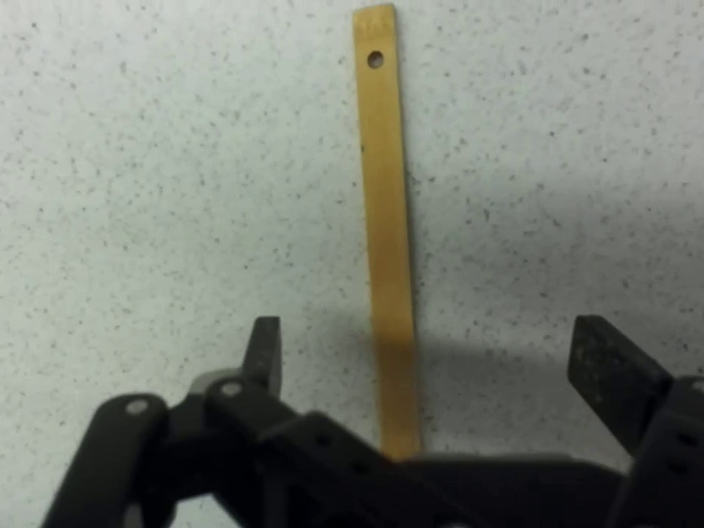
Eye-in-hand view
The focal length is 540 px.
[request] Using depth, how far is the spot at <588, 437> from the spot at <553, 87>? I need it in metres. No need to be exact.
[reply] 0.13 metres
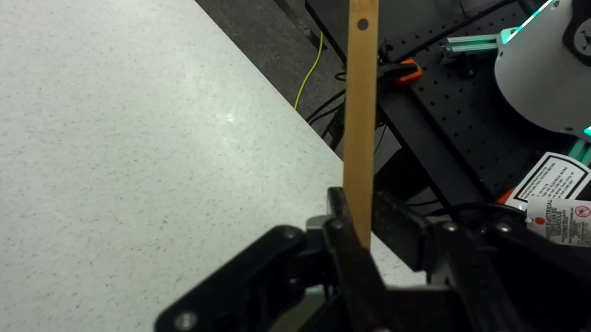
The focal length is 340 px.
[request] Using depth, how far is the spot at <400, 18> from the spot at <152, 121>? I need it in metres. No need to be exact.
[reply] 0.38 metres
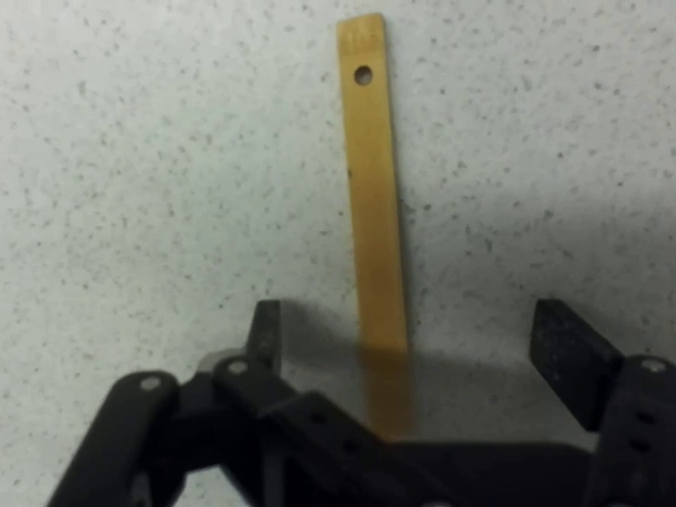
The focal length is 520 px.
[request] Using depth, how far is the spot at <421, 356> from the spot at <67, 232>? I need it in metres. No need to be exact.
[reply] 0.12 metres
